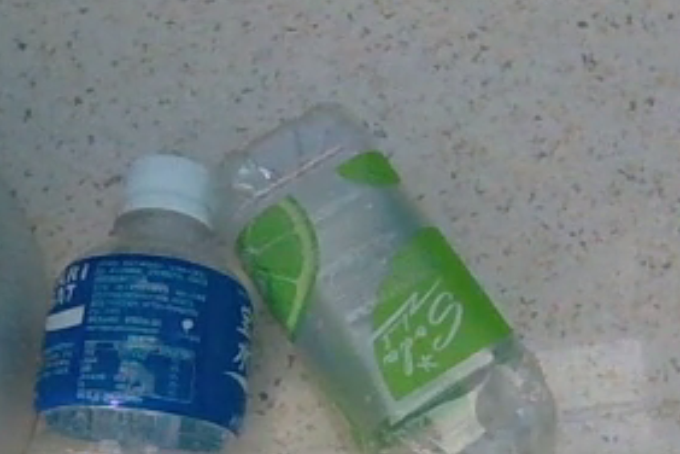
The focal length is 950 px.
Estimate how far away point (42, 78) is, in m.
0.370
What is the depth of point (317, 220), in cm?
28.0
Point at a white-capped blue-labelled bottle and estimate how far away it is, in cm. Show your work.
Position in the image: (150, 322)
Opposite edges: (37, 402), (240, 428)
Size in the image = √((240 - 37)² + (428 - 402)²) = 205 px
Actual size ≈ 5.9 cm
Depth = focal length · actual size / size in the image = 950 · 5.9 / 205 = 27.3 cm
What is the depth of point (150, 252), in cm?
28.1
